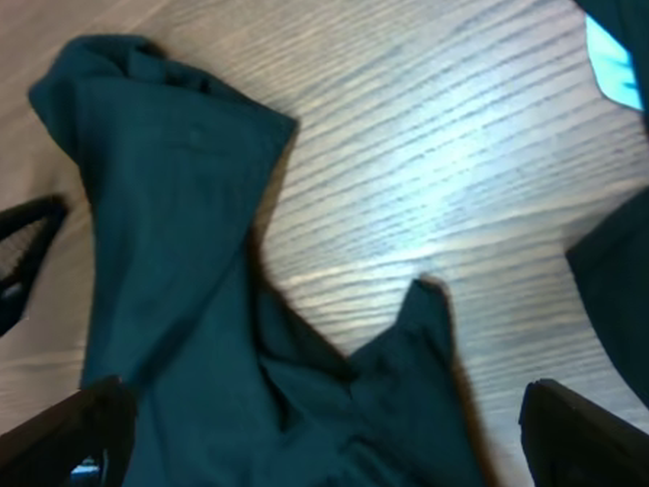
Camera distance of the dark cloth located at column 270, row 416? Approx. 33.0 cm.
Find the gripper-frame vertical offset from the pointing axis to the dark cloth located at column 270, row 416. Down: 18.4 cm.
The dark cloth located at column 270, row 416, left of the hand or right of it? Left.
